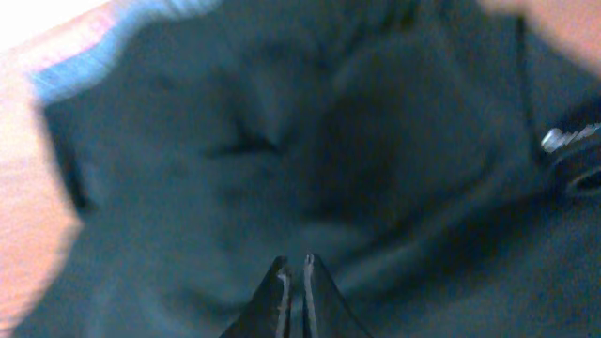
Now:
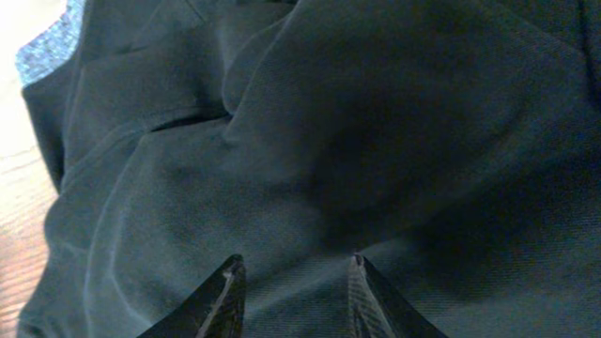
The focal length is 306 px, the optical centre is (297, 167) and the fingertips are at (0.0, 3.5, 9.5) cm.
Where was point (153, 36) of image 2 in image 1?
[194, 74]
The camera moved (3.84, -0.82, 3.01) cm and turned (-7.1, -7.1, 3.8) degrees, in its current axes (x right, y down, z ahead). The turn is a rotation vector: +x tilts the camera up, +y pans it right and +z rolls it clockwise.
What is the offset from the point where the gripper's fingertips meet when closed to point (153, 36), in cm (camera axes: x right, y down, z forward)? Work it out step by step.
Match in image 1: (194, 74)
Lens distortion: small
Without the rotation = (194, 74) rotated by (7.1, 7.1, -3.8) degrees = (224, 41)
Disparity in x = 224 - 153 = 71 px
Pixels from centre = 224 - 297 = -73 px
Depth = (focal length × move right - pixels from centre × move ahead) / disparity = (306 × 3.84 - (-73) × 3.01) / 71 = (1175.04 - (-219.73)) / 71 = 1394.77 / 71 = 19.6 cm
Right of the camera ≈ -9.4 cm
Down from the camera ≈ -8.6 cm
Offset = (right, down, depth) - fingertips = (-9.4, -8.6, 19.6) - (0.0, 3.5, 9.5) = (-9.4, -12.1, 10.1) cm
Between the fingers? no
